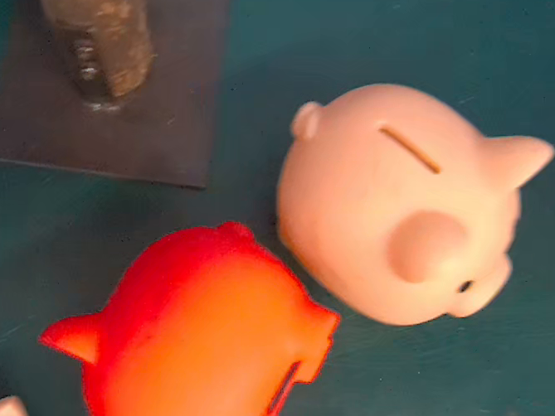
> The spot at pixel (317,215) is it farther from camera than the spot at pixel (192,371)? Yes or no?
yes
> What's the 3D distance the spot at pixel (385,45) to the spot at pixel (166,203)? I need it in inches. Spell it out.
seven inches
> How far does the spot at pixel (10,103) sit from the spot at pixel (517,26)? I need it in inches. Spell it out.
thirteen inches
> From the camera, how far is the spot at pixel (385,45)? I need it in inches. Spell it out.
fifteen inches
> Estimate how far the spot at pixel (192,371) lies from the spot at pixel (317,215) in the physical scene. I need it in inches. Spell it out.
four inches
> When you look at this picture and think about how far things are from the camera, which would you say is nearer, the spot at pixel (517,26) or the spot at pixel (412,411)?
the spot at pixel (412,411)
> What's the range from the camera to the spot at pixel (10,103)? I need it in inches. Spell it out.
thirteen inches
> Given 6 inches, is the spot at pixel (166,203) nearer the camera than that? Yes or no?
no
